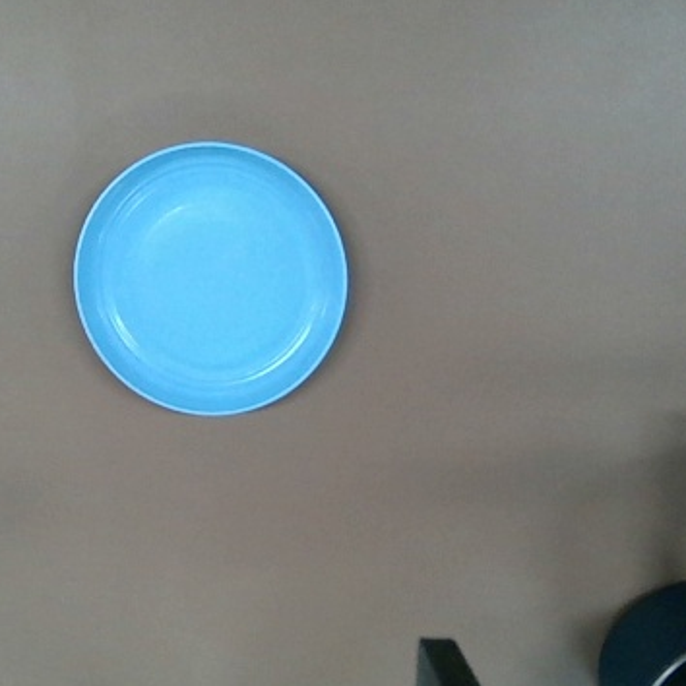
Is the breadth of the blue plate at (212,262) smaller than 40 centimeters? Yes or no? yes
